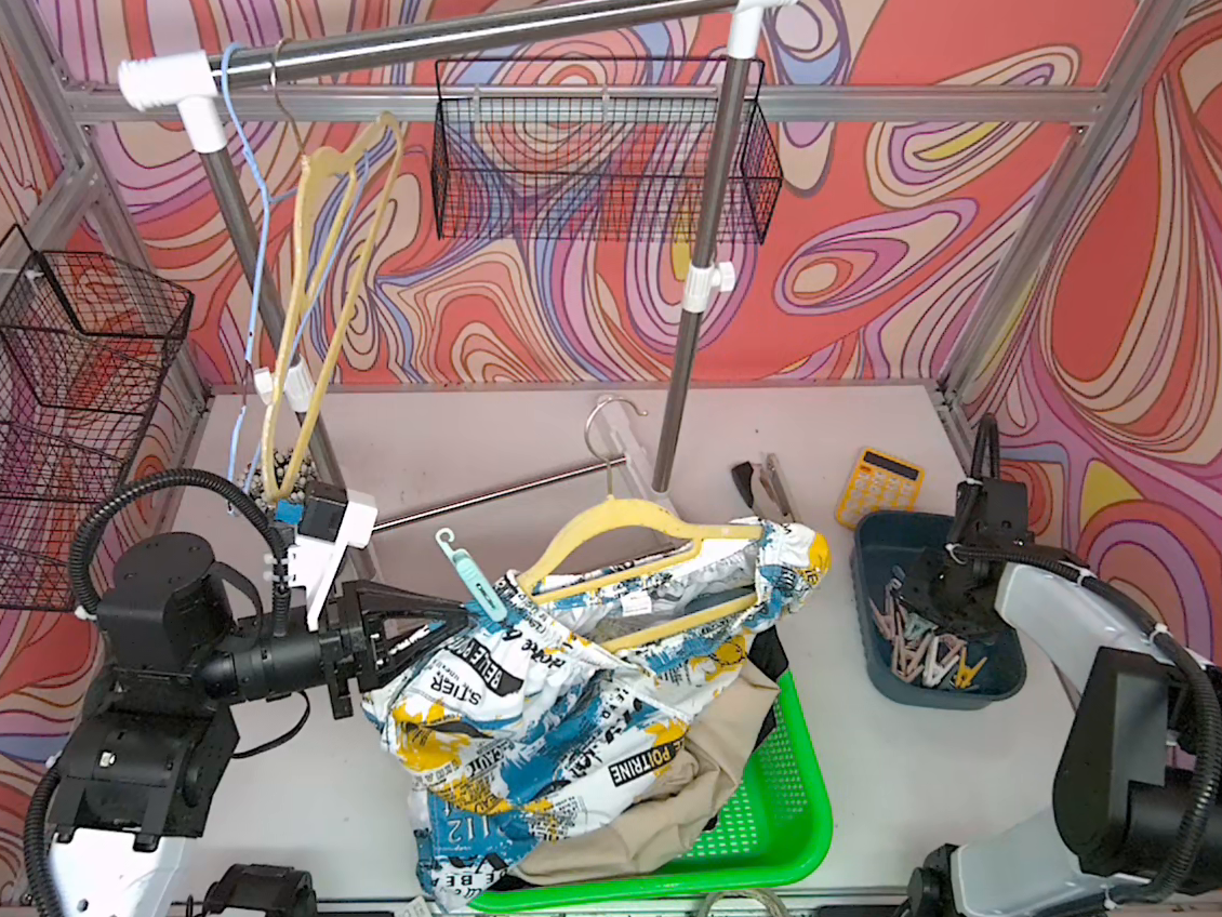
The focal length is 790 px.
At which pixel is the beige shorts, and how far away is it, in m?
(664, 822), 0.720 m
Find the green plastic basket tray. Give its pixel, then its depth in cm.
(771, 826), 82.0 cm
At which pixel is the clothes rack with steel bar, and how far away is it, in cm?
(200, 83), 48.7 cm
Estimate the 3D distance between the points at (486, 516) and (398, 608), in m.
0.508
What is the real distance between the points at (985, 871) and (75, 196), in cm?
110.8
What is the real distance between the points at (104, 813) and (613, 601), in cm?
37.0
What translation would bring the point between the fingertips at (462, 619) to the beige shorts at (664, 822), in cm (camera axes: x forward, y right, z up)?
14.7, 16.9, -21.3
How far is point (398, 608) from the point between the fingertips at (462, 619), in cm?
5.2
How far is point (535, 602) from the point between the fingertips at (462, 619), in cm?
5.8
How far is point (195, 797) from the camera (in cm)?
45.9
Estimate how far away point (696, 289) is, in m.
0.774
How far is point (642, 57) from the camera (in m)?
0.901
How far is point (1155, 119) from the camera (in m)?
0.860
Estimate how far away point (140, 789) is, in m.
0.445
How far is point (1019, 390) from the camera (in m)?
1.106
